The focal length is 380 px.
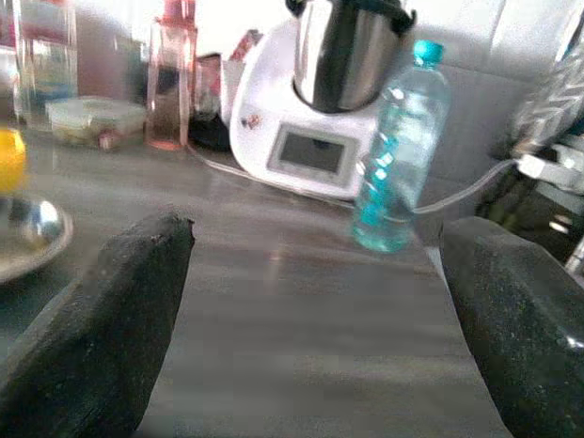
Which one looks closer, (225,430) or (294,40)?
(225,430)

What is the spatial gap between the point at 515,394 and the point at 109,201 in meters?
0.437

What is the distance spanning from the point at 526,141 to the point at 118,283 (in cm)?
71.7

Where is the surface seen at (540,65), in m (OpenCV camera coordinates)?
(0.509, -0.316, 0.770)

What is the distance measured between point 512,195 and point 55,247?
70.6cm

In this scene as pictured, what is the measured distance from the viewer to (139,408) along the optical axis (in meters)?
0.069

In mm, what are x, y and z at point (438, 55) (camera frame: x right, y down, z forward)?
(147, -164, 377)

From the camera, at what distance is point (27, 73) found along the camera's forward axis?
0.626 meters

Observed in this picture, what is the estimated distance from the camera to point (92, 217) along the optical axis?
1.247 feet

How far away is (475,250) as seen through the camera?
0.271 feet

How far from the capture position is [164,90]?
25.91 inches

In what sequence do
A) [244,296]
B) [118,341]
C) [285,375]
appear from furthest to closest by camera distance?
[244,296] → [285,375] → [118,341]

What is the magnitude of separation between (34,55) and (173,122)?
23.6 centimetres

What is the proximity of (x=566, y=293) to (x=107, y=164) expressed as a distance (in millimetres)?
576

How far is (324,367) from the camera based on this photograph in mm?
251

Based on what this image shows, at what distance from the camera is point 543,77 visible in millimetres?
664

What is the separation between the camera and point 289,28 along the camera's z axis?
64.6cm

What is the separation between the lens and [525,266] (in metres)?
0.070

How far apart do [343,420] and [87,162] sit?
19.44 inches

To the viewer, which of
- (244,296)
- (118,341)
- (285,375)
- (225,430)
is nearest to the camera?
(118,341)

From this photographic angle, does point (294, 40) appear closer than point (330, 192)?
No

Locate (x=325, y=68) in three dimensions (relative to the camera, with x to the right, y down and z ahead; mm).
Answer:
(46, -204, 509)

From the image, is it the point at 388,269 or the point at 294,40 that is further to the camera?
the point at 294,40
